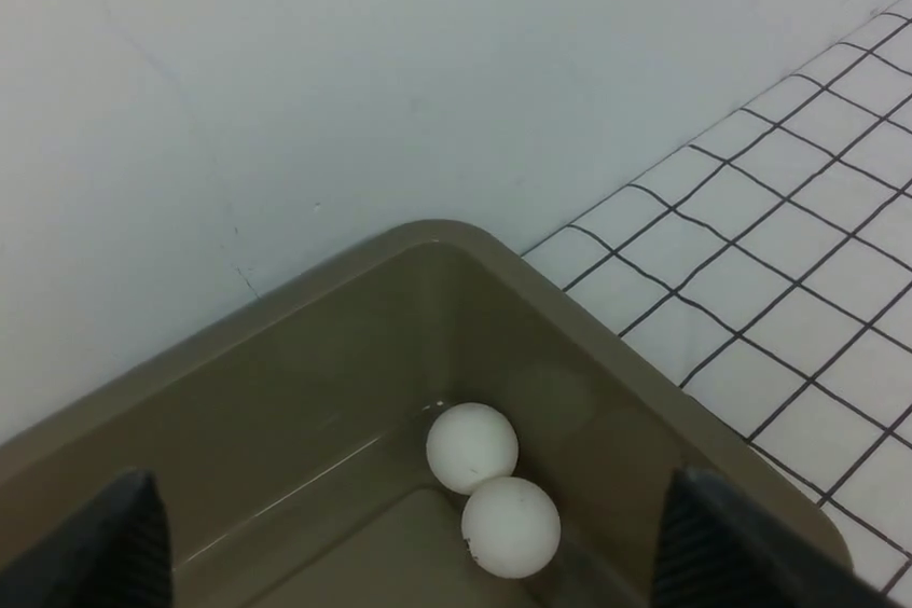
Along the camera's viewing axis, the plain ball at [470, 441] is 410 millimeters out.
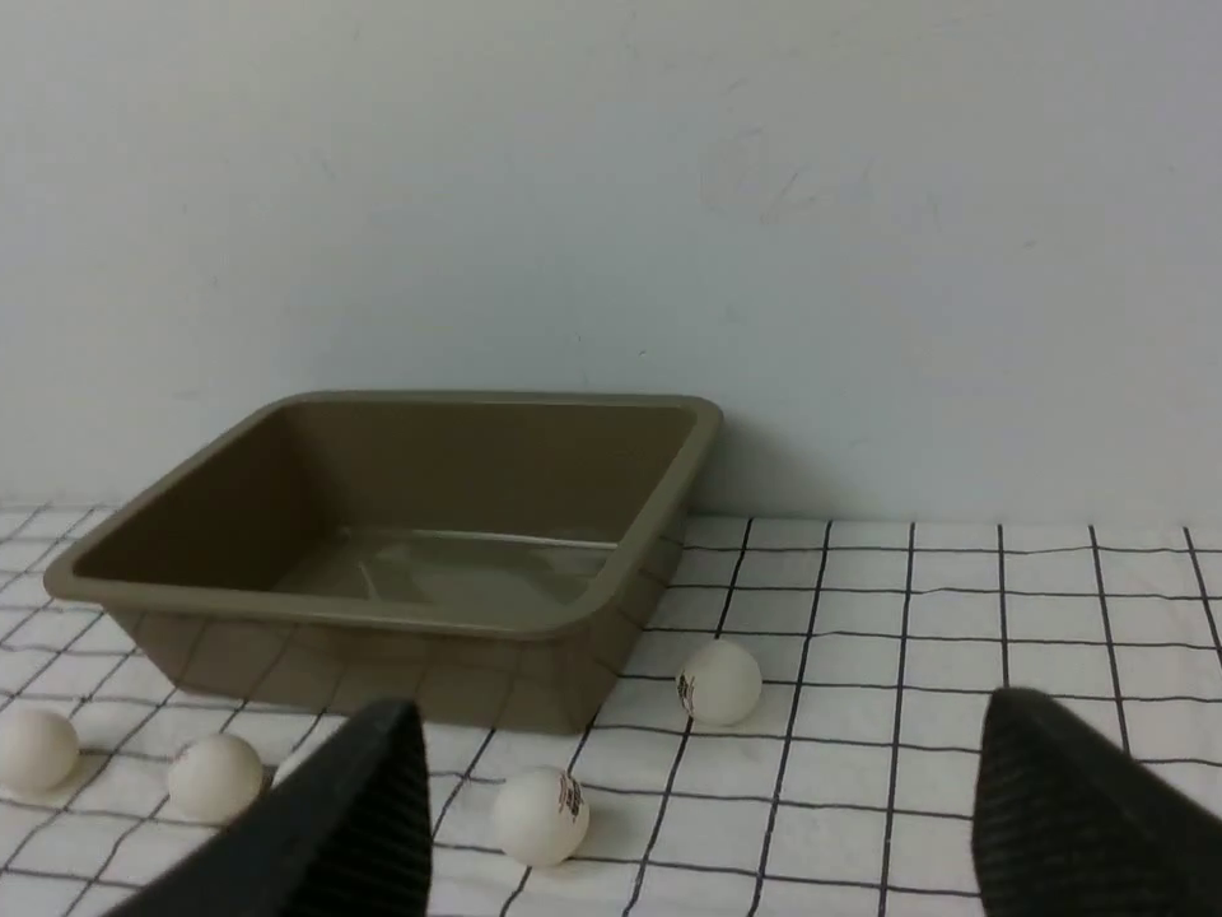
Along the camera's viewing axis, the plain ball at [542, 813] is 461 millimeters out.
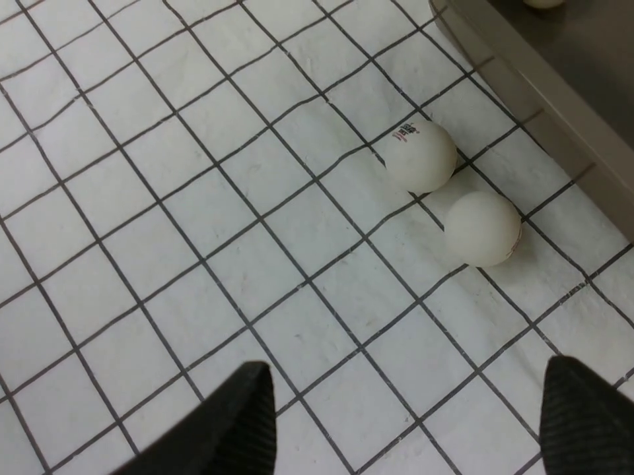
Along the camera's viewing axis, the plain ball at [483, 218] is 302 millimeters out.
